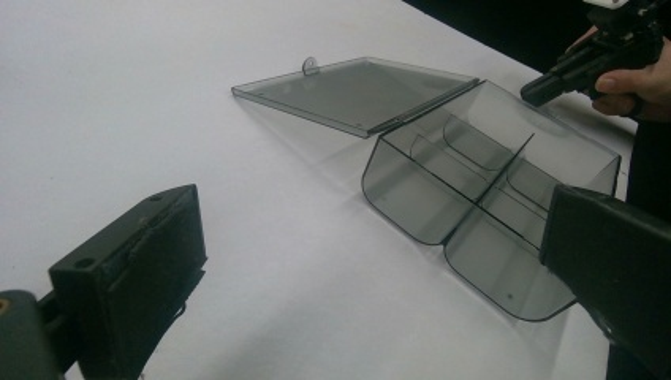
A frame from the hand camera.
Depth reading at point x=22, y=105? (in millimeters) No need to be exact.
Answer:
194
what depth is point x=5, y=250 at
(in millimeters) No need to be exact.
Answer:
135
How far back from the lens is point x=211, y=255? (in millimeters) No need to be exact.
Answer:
159
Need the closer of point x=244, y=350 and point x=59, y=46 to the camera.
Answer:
point x=244, y=350
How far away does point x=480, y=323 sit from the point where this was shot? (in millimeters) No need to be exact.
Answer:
172
